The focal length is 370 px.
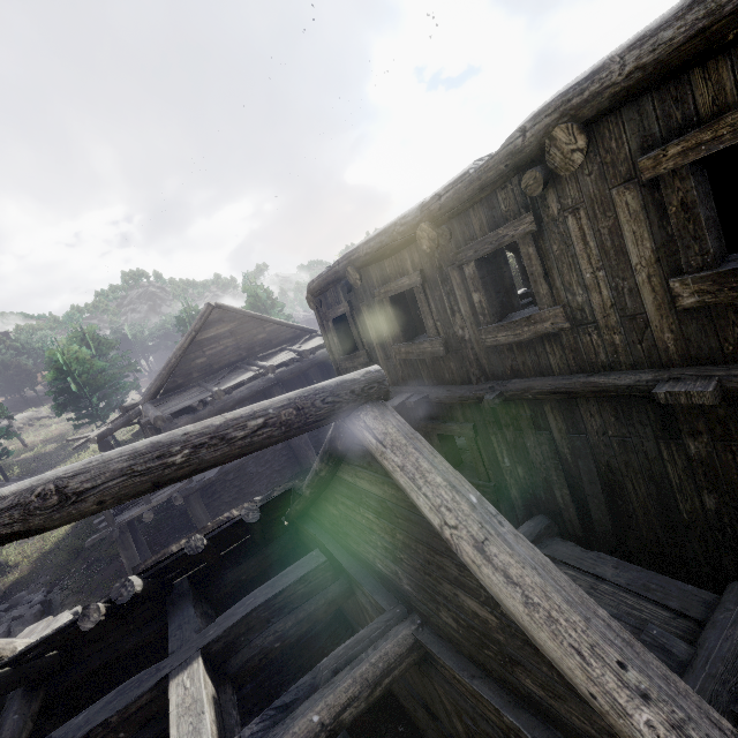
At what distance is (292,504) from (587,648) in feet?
18.6

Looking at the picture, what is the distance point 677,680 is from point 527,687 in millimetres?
1237

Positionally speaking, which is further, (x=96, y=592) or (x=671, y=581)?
(x=96, y=592)

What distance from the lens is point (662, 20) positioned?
9.53 feet

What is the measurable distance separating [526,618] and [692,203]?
352 centimetres

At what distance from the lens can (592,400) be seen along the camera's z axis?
14.6ft

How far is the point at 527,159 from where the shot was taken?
13.1ft

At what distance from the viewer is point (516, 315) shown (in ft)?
16.7

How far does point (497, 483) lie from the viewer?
252 inches

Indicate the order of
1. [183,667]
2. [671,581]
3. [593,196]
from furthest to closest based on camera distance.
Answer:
[183,667], [671,581], [593,196]

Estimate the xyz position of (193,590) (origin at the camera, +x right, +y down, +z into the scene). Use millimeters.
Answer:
(-3198, 4037, 6711)

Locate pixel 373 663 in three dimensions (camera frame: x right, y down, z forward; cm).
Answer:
(4, 308, 385)

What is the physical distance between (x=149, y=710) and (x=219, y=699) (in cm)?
92

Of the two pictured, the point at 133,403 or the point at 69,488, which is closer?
the point at 69,488

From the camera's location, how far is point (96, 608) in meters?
4.75

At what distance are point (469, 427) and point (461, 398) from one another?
574 millimetres

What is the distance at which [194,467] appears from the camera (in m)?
3.25

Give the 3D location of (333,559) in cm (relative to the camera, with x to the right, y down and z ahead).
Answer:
(-60, 327, 632)

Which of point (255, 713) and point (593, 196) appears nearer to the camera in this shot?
point (593, 196)

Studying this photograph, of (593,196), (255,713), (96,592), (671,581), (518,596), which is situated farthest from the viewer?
(96,592)

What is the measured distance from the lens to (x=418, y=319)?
1404 cm

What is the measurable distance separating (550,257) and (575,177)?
84 cm

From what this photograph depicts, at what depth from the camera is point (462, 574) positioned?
125 inches
